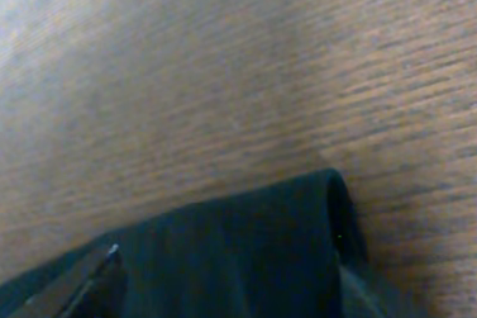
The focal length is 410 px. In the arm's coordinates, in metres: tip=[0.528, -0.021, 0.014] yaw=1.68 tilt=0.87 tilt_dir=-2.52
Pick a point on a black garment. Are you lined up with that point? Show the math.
Black garment: pixel (252, 274)
Where the gripper would land if it went straight down: (255, 263)
Gap right in the image ≈ 0.000 m
Gap up in the image ≈ -0.003 m
Image right, in the arm's axes = (cos(yaw), sin(yaw)) = (cos(1.68), sin(1.68)) = (-0.109, 0.994)
Image up, in the arm's axes = (-sin(yaw), cos(yaw)) = (-0.994, -0.109)
Move = gap right · image right + gap up · image up = 0.000 · (-0.109, 0.994) + (-0.003) · (-0.994, -0.109) = (0.003, 0.000) m
Target = tip + move = (0.528, -0.021) + (0.003, 0.000) = (0.531, -0.021) m
Distance to move = √(0.003² + 0.000²) = 0.003 m
Lined up (within 0.02 m)? 0.003 < 0.02, so yes
